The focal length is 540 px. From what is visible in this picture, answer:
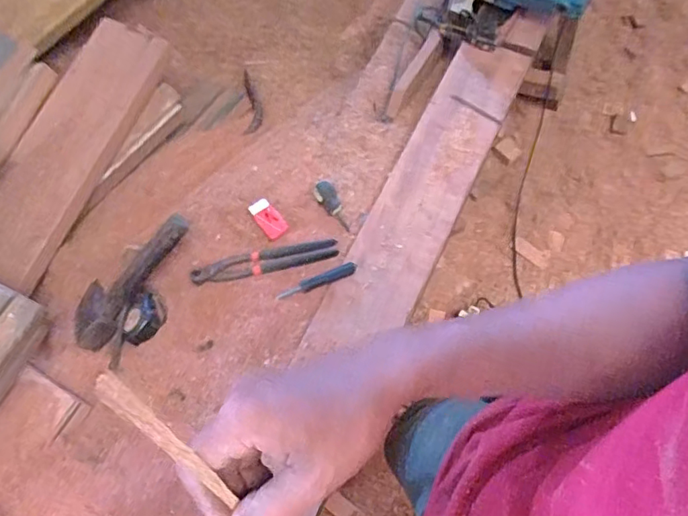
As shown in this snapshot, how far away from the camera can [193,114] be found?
1.037m

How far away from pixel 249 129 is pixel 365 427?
2.878 ft

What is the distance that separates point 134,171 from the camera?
951 mm

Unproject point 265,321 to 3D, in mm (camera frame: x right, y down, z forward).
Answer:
(-114, 92, 785)

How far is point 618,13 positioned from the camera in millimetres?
2011

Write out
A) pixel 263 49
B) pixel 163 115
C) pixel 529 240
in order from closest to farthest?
1. pixel 163 115
2. pixel 263 49
3. pixel 529 240

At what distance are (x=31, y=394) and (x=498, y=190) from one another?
4.789 ft

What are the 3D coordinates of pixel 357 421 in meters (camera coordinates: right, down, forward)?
(0.007, 0.085, 0.280)

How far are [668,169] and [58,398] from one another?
6.197 feet

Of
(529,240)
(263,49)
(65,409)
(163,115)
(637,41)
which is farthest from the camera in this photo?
(637,41)

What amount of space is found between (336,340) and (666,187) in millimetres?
1519

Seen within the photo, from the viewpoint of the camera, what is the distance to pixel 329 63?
4.087 feet

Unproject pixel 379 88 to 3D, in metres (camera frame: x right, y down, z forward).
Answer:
(0.069, -0.325, 1.035)

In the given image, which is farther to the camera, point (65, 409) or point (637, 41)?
point (637, 41)

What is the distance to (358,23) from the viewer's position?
1312 millimetres

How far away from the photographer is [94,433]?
2.399 feet

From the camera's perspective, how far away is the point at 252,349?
763mm

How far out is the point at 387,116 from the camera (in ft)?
3.288

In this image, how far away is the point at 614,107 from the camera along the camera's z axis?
1.925 metres

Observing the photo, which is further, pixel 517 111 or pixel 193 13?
pixel 517 111

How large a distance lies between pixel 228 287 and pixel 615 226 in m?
1.374

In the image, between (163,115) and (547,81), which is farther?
(547,81)

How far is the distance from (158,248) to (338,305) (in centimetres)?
27.5
